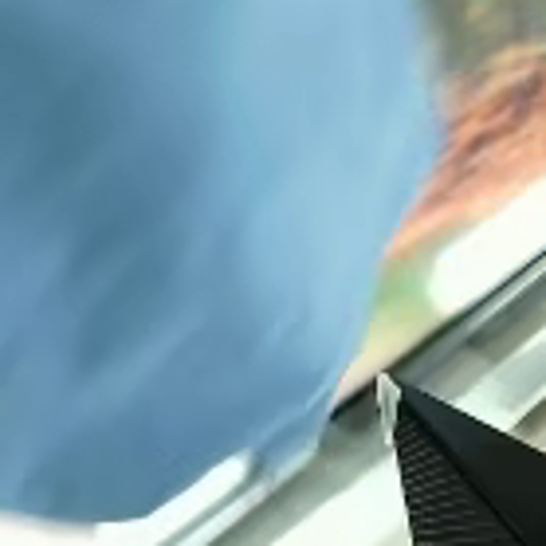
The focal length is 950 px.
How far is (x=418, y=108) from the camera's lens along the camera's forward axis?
0.44m

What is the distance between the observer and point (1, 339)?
1.060 feet

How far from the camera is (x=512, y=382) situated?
0.56 meters

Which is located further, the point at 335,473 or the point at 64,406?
the point at 335,473

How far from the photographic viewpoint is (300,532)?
18.84 inches

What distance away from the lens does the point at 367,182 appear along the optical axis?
428 millimetres

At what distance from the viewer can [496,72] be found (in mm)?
506

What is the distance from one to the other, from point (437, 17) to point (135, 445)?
253 mm

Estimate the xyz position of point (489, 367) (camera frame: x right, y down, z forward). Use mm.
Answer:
(121, 53, 544)

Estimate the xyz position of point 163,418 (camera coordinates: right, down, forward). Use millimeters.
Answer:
(-44, 59, 378)

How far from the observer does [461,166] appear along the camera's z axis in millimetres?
504

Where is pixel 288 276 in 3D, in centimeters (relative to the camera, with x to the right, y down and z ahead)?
(0.7, 0.2, 40.6)

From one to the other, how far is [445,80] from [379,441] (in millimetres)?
189

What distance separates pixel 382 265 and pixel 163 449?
159 mm

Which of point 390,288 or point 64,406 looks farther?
point 390,288

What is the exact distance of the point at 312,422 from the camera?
452mm

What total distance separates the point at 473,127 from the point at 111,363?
9.77 inches

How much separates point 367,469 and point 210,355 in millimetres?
155

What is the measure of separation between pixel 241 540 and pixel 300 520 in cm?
3.7

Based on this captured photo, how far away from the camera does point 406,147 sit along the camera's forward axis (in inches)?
17.30
